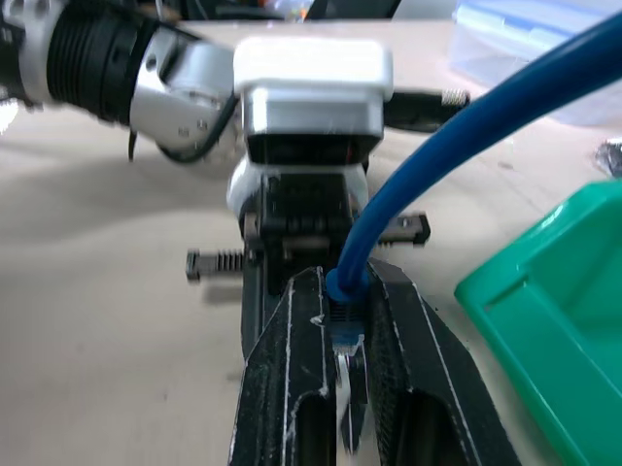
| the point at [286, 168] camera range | 14 centimeters |
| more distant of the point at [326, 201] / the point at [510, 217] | the point at [510, 217] |
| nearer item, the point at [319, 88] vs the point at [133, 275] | the point at [319, 88] |
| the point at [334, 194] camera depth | 14 centimeters |
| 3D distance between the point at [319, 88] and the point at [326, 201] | 4 centimeters |
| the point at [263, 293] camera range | 13 centimeters |
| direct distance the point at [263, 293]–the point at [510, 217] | 17 centimeters |
